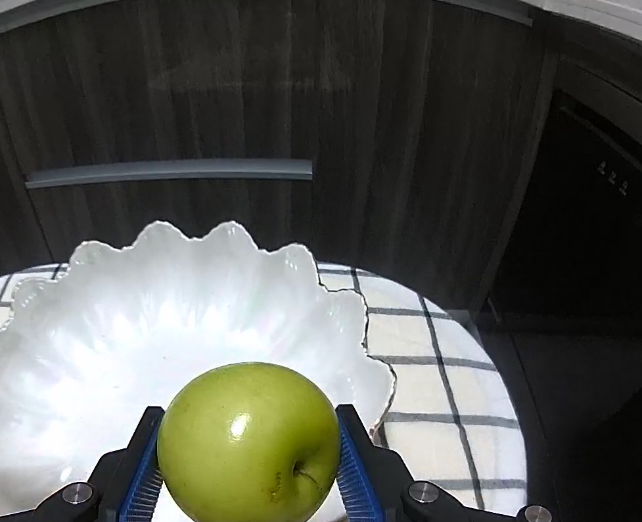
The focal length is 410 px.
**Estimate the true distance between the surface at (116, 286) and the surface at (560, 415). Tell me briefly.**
The distance is about 68.1 centimeters.

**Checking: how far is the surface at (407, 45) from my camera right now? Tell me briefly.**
Close to 57.5 centimeters.

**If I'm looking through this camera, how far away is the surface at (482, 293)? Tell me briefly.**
Somewhere near 87.9 centimeters.

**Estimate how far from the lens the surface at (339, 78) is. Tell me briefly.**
Roughly 61.2 centimeters.

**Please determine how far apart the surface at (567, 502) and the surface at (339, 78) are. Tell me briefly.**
Approximately 75.4 centimeters.

